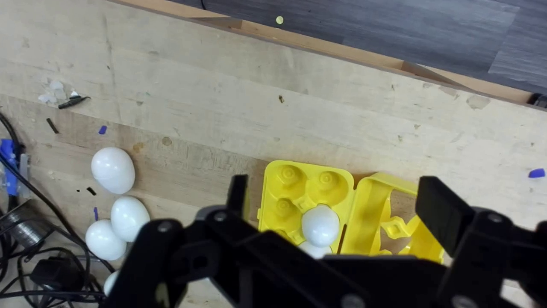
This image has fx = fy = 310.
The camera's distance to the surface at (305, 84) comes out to 14 in.
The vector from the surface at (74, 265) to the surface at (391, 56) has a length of 46 in.
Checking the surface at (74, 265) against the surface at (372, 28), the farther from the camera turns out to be the surface at (372, 28).
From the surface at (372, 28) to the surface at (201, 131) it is 39 in.
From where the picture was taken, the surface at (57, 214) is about 18 in away.
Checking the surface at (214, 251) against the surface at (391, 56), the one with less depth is the surface at (214, 251).
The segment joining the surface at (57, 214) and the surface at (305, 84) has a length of 16 in.
